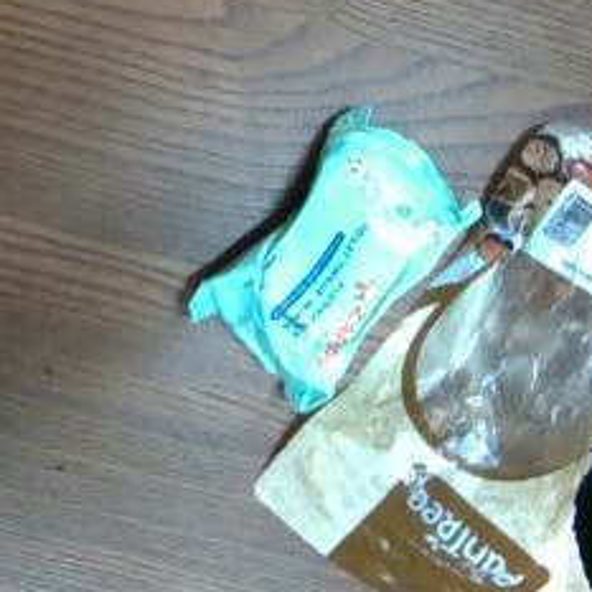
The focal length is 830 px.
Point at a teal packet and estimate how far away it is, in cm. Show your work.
Pixel: (303, 293)
Endpoints: (255, 354), (423, 151)
Size in pixels = √((423 - 255)² + (354 - 151)²) = 264 px
Actual size ≈ 11.7 cm
Distance = focal length × actual size / size in pixels = 830 × 11.7 / 264 = 36.8 cm
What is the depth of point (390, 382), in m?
0.38
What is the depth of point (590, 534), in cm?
9.4
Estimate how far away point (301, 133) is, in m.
0.39
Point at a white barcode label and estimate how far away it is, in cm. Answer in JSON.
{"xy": [585, 242], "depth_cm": 35.9}
